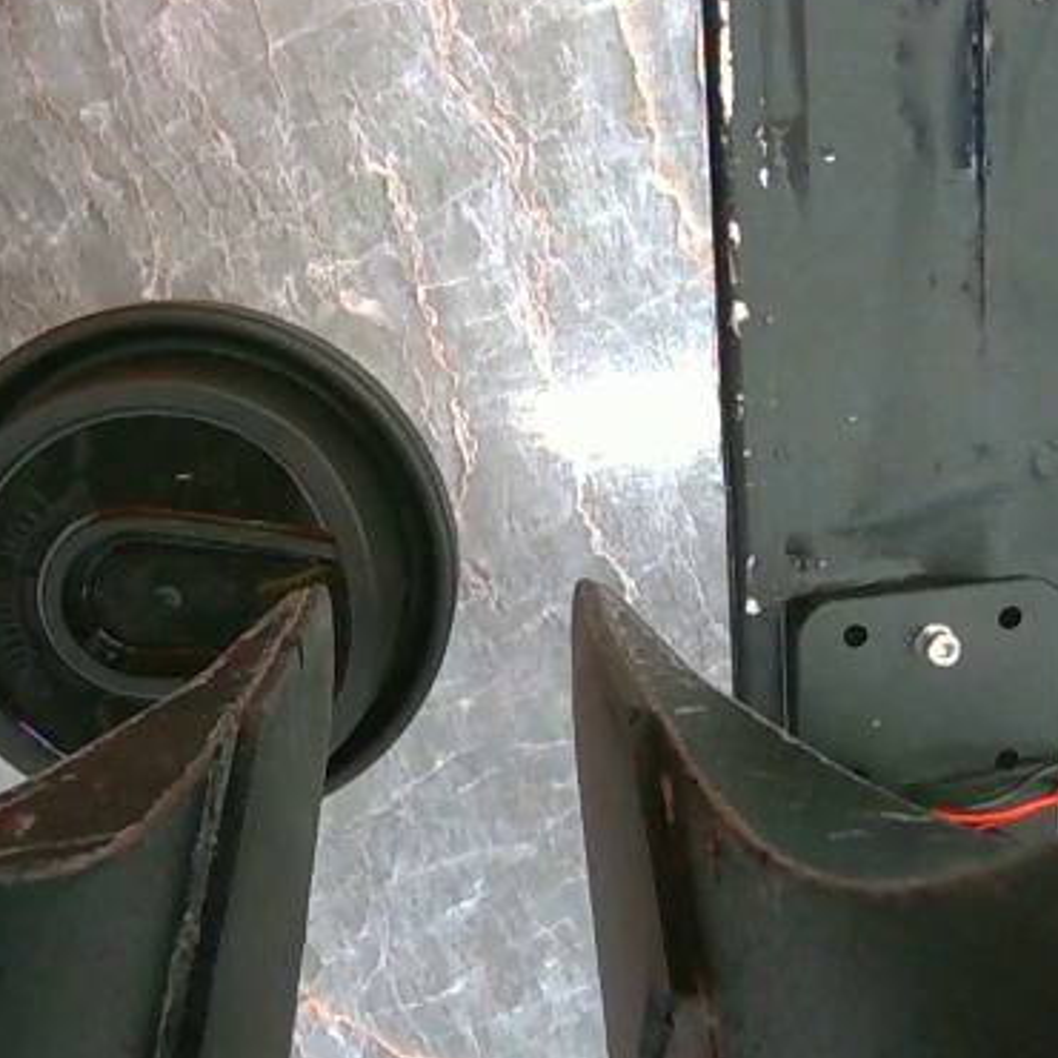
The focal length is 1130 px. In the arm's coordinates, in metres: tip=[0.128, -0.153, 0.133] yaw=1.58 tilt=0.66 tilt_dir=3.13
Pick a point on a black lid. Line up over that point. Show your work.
Black lid: at (170, 464)
Spot straight below the gripper: (449, 543)
Error right in the image ≈ -0.042 m
Error up in the image ≈ 0.015 m
Image right, in the arm's axes = (cos(yaw), sin(yaw)) = (cos(1.58), sin(1.58)) = (-0.009, 1.000)
Image up, in the arm's axes = (-sin(yaw), cos(yaw)) = (-1.000, -0.009)
Move = error right * image right + error up * image up = -0.042 * (-0.009, 1.000) + 0.015 * (-1.000, -0.009) = (-0.015, -0.042) m
Target = tip + move = (0.128, -0.153) + (-0.015, -0.042) = (0.113, -0.195) m
Distance to move = sqrt((-0.015)^2 + (-0.042)^2) = 0.045 m
Lined up to begin with (within 0.02 m)? 0.045 >= 0.02, so no
